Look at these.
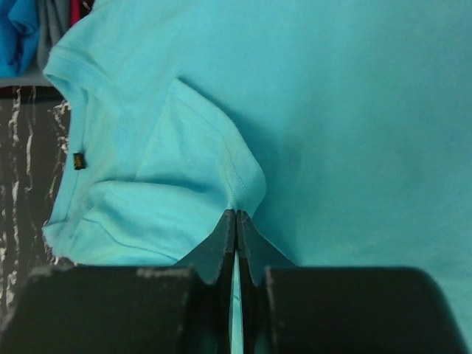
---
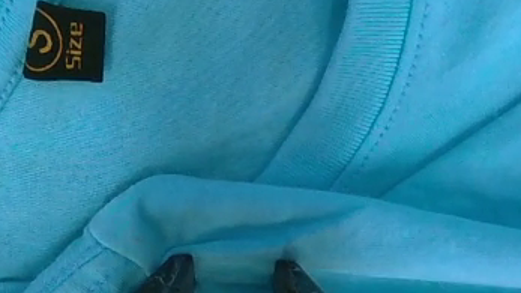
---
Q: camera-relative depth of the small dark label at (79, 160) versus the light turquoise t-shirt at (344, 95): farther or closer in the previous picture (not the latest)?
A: Farther.
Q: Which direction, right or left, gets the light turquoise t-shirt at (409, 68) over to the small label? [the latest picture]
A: Left.
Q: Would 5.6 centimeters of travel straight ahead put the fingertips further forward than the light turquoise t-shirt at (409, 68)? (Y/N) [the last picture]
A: Y.
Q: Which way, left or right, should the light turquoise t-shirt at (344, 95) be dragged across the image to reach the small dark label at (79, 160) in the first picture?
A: Left.
